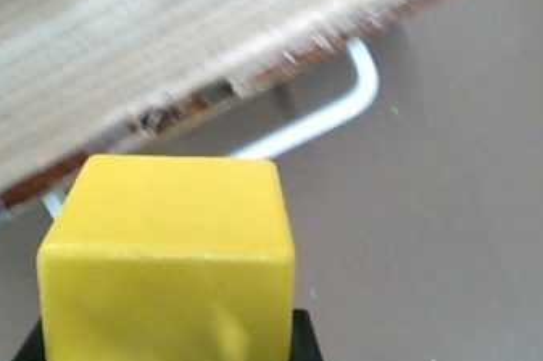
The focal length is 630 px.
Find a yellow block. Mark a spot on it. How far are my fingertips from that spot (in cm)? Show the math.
Where the fingertips would meet: at (180, 344), depth ≈ 16.4 cm
Yellow block: at (165, 258), depth ≈ 12.2 cm
Forward = object depth − fingertip depth = 12.2 − 16.4 = -4.2 cm
Right of the fingertips ≈ 0.0 cm
Down from the fingertips ≈ -3.2 cm
Distance = √(forward² + right² + down²) = √((-4.2)² + 0.0² + (-3.2)²) = 5.3 cm
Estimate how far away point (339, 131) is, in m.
0.439
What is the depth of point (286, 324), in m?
0.125
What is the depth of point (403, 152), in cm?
43.9
